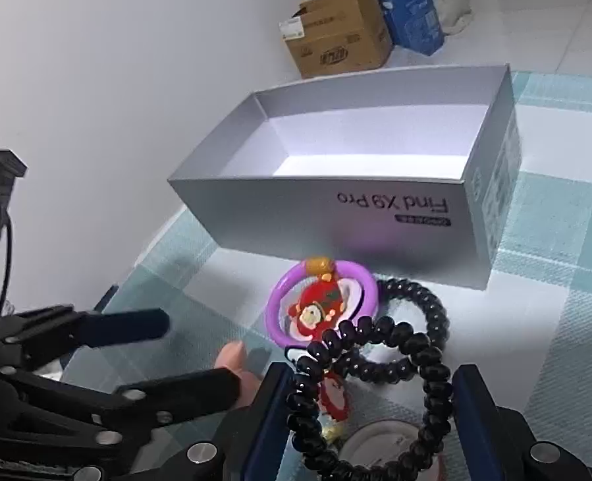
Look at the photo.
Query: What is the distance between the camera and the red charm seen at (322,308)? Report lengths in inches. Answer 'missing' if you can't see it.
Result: Relative to the camera, the red charm seen at (322,308) sits at a depth of 6.4 inches.
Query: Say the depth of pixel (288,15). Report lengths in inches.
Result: Along the camera's viewing axis, pixel (288,15) is 46.0 inches out.
